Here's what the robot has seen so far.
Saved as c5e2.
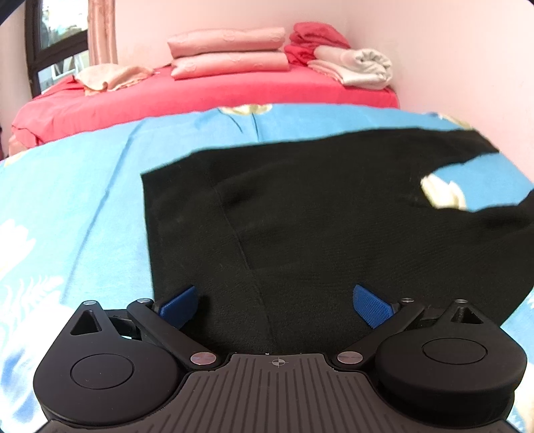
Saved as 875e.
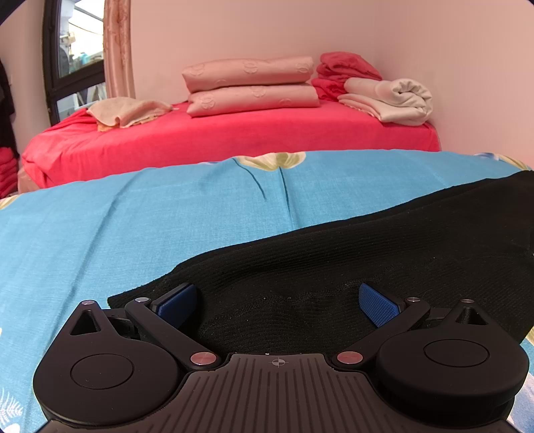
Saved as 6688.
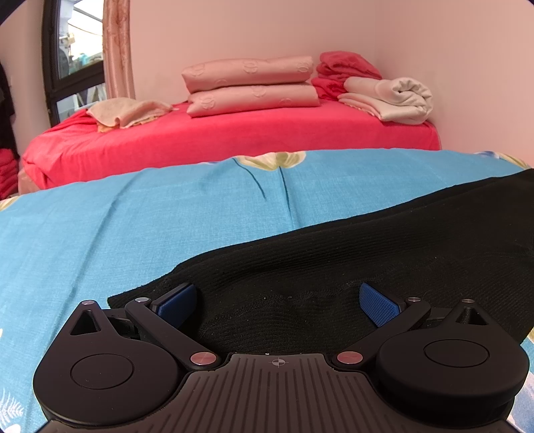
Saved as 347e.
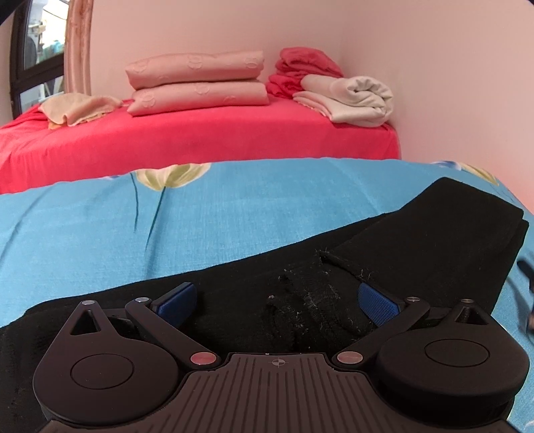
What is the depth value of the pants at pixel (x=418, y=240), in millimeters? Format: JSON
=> {"answer_mm": 184}
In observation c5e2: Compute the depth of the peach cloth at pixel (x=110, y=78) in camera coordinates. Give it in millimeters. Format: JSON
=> {"answer_mm": 830}
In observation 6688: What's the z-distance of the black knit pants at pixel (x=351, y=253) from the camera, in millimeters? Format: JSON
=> {"answer_mm": 179}
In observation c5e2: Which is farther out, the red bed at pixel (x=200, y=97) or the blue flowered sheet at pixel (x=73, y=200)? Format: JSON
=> {"answer": "red bed"}
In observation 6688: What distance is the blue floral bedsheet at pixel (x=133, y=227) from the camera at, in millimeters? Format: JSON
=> {"answer_mm": 254}
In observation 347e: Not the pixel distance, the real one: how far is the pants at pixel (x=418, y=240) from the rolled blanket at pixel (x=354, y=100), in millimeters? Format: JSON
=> {"answer_mm": 729}
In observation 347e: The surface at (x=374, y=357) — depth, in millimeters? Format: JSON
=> {"answer_mm": 62}
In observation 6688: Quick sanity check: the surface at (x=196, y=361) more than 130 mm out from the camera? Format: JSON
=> {"answer": false}
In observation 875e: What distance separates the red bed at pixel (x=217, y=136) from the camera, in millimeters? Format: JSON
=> {"answer_mm": 764}
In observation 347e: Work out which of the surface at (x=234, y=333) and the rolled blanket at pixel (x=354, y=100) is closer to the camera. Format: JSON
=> {"answer": "surface at (x=234, y=333)"}
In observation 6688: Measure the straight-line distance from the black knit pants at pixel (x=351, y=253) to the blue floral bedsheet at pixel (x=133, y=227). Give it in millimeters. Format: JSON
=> {"answer_mm": 232}
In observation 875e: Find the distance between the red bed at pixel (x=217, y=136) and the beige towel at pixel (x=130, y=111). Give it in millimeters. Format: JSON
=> {"answer_mm": 525}
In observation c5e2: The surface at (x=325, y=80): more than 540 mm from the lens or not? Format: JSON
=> {"answer": true}
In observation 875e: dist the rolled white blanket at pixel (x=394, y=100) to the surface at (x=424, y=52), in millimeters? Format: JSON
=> {"answer_mm": 447}
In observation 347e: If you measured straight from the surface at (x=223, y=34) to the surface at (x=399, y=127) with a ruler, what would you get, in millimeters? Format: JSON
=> {"answer_mm": 1055}
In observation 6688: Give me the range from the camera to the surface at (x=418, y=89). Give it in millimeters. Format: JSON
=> {"answer_mm": 727}
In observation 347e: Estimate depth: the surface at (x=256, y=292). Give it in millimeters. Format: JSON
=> {"answer_mm": 148}
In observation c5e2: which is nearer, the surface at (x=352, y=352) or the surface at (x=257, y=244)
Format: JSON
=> {"answer": "surface at (x=352, y=352)"}
